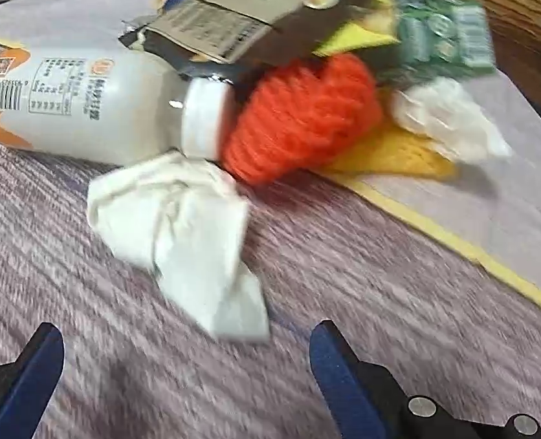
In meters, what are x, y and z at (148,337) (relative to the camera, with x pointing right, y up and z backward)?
(-0.046, -0.046, -0.143)

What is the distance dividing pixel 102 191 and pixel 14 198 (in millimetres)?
62

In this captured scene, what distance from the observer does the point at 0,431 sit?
58 millimetres

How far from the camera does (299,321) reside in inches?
6.16

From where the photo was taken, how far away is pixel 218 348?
0.14m

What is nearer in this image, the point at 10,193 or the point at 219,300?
the point at 219,300

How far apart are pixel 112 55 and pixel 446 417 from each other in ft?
0.62

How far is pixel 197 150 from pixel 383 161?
0.10 m

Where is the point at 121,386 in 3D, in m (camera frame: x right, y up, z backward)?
(-0.052, -0.062, -0.129)

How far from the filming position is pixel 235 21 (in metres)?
0.18

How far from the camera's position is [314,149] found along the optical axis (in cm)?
16.6

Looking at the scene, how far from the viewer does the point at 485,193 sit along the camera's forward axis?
22.2 cm

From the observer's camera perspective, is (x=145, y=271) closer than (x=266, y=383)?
No

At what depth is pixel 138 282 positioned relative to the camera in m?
0.16

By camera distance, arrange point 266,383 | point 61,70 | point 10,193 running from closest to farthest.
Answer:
point 266,383
point 61,70
point 10,193

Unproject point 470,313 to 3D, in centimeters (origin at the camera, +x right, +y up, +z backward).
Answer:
(9.7, -4.3, -16.8)

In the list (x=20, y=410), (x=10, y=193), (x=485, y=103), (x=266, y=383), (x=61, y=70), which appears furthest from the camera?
(x=485, y=103)

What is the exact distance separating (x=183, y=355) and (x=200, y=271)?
33 millimetres

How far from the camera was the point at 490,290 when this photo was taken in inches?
6.97

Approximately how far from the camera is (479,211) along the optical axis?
21.2cm

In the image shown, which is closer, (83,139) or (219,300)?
(219,300)

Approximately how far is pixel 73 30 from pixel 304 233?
30.5 centimetres

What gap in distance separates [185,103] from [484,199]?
181 mm
